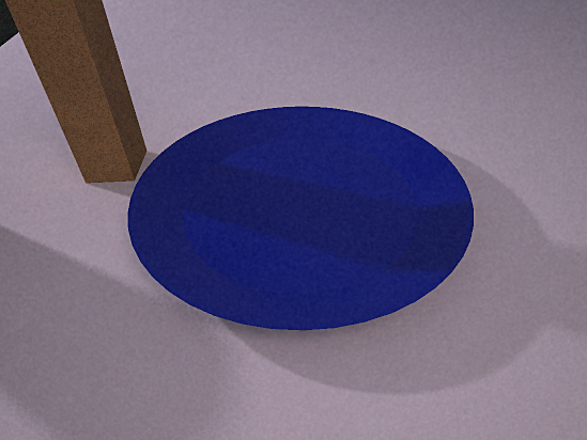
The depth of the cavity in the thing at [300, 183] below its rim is 17 mm.
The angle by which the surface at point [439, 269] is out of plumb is 64°.
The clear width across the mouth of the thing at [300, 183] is 258 mm.
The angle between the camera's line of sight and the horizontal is 43°.
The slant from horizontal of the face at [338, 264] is 0°.
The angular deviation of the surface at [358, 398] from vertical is 90°.
